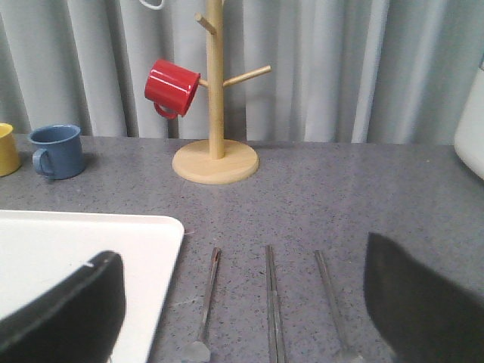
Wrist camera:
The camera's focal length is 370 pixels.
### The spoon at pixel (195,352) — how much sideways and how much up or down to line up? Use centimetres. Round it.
Left by 4 centimeters, then down by 20 centimeters.

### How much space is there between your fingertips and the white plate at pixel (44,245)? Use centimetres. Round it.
Approx. 42 centimeters.

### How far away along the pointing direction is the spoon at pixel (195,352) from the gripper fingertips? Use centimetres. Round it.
Approx. 16 centimeters.

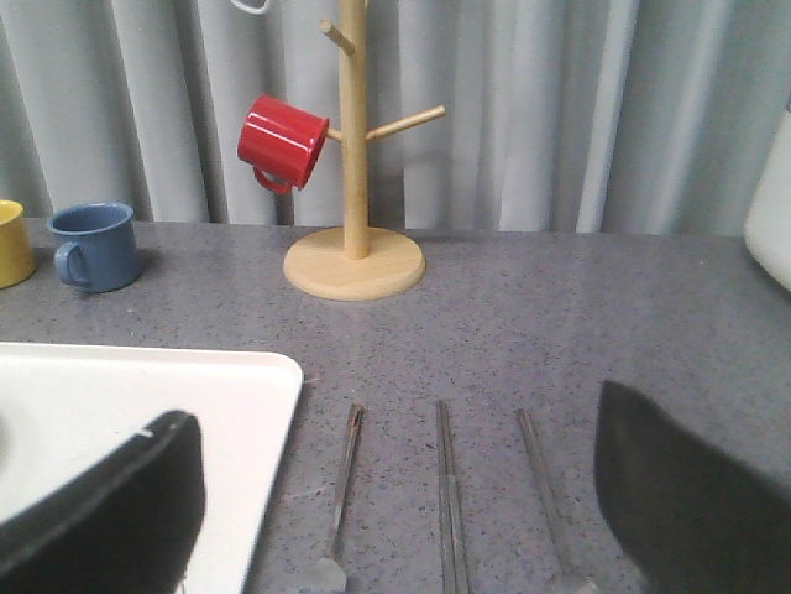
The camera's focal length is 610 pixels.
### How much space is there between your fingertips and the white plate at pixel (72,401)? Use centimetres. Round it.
Approx. 42 centimeters.

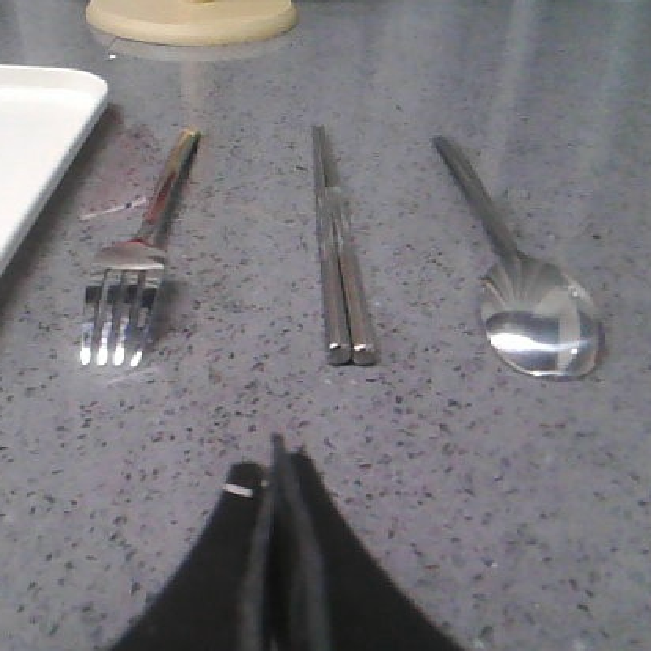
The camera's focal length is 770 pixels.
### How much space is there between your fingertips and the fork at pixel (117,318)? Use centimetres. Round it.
Approx. 13 centimeters.

